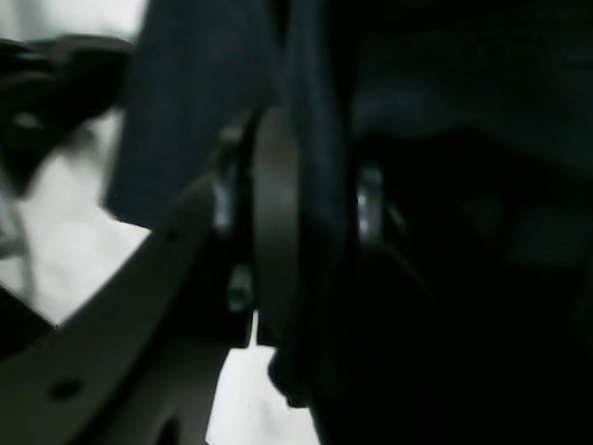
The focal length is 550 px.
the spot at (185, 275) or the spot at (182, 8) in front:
the spot at (185, 275)
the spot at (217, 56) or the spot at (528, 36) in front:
the spot at (528, 36)
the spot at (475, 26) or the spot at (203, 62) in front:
the spot at (475, 26)
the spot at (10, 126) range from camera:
293 millimeters
